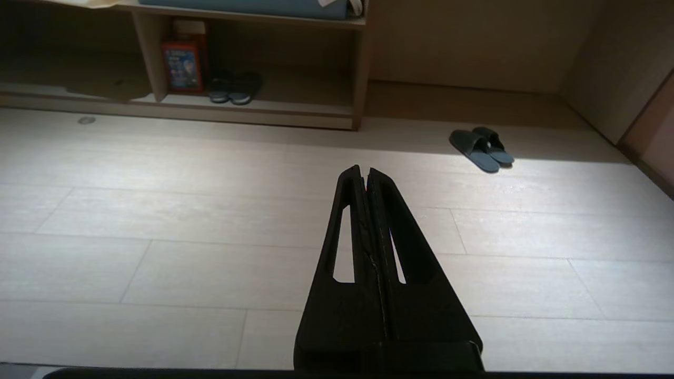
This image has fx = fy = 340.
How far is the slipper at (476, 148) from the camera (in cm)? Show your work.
Physical size ≈ 24.2 cm
Edge pixels: (456, 130), (498, 167)
Apparent size = √((498 - 456)² + (167 - 130)²) = 56 px
Distance = focal length × physical size / apparent size = 340 × 24.2 / 56 = 146.9 cm
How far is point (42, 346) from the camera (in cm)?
70.7
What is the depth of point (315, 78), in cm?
164.1
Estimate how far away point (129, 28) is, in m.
1.617
